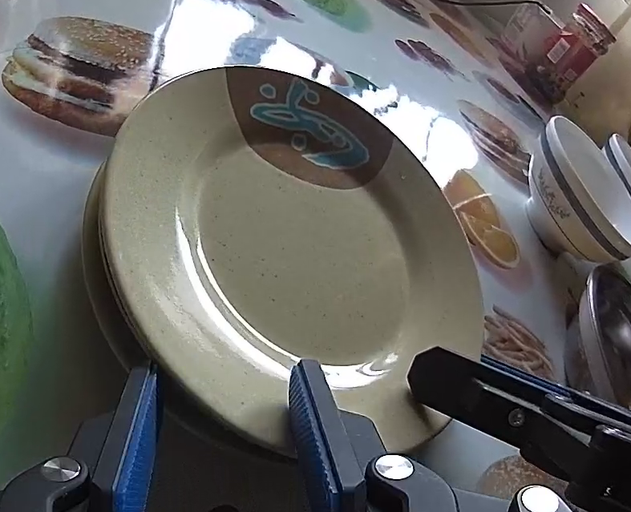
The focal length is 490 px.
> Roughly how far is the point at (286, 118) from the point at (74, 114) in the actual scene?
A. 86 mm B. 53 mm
A
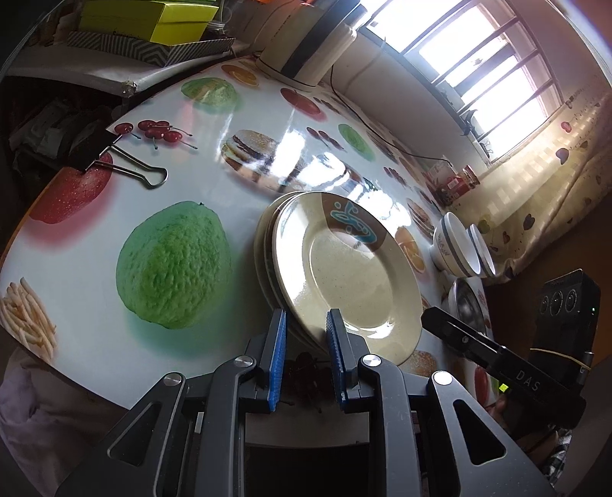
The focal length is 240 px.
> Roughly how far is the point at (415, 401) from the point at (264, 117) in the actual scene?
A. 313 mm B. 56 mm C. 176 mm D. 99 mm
A
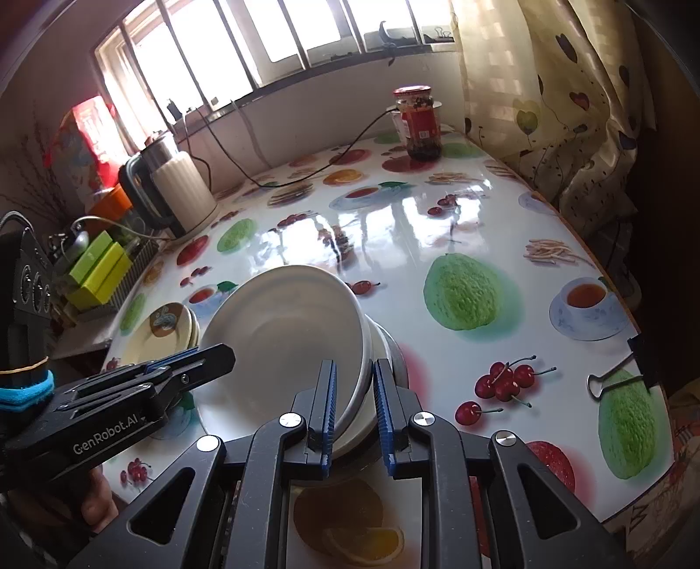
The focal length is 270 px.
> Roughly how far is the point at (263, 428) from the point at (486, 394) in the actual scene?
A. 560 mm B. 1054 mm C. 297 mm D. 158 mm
D
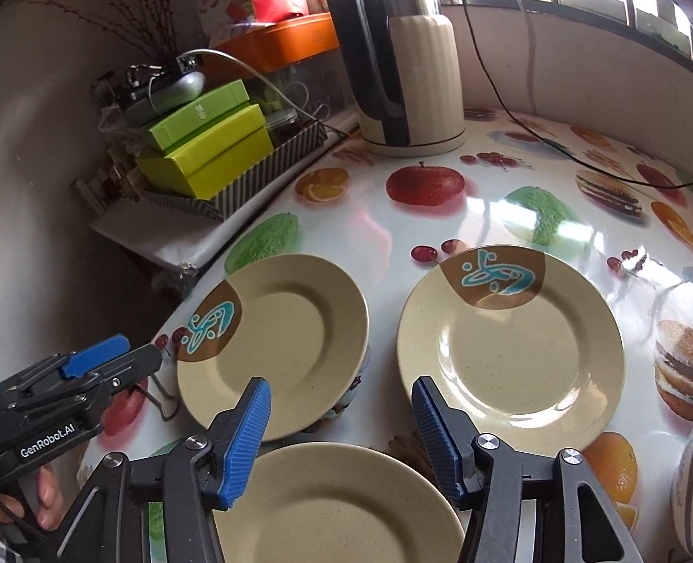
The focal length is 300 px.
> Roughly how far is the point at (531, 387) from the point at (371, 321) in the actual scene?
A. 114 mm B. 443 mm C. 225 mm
A
